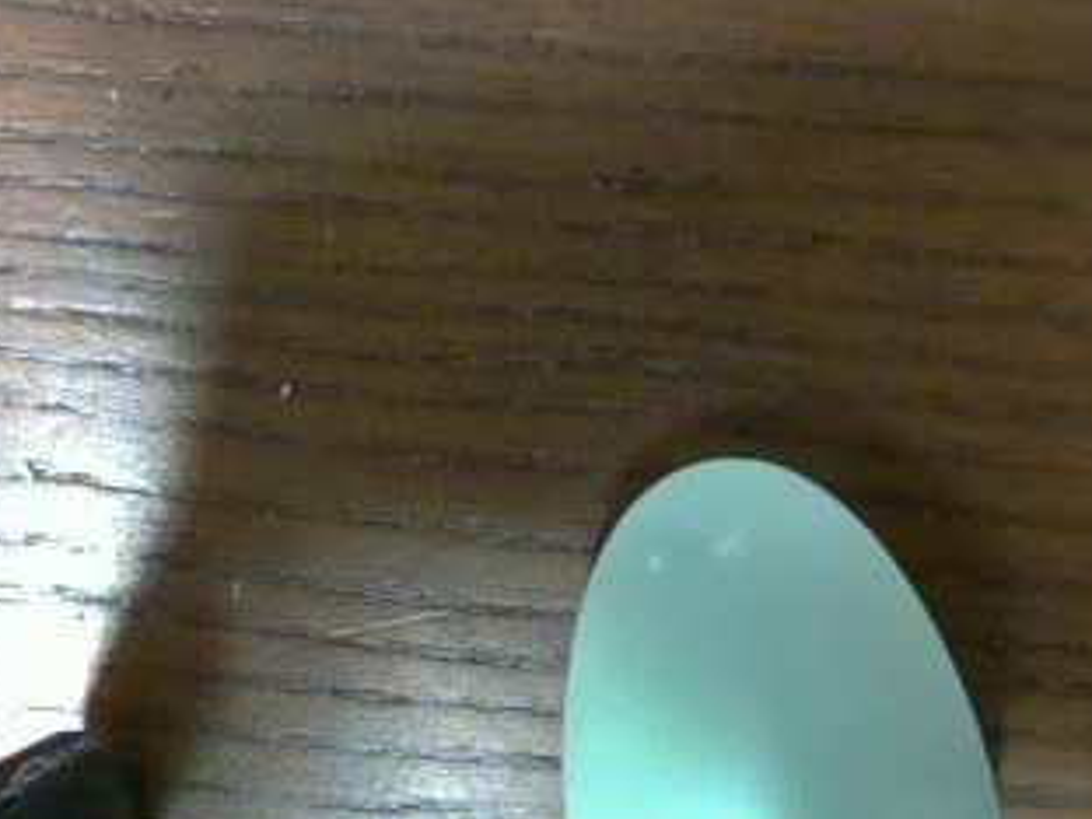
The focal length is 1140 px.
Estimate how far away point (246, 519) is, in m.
0.09
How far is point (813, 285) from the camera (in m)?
0.09
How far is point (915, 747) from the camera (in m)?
0.09
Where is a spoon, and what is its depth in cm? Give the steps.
Location: (778, 778)
Endpoints: (565, 759), (985, 759)
Span in pixels = 985 - 565 = 420 px
True span ~ 3.3 cm
Distance = focal length * true span / span in pixels = 1140 * 3.3 / 420 = 9.0 cm
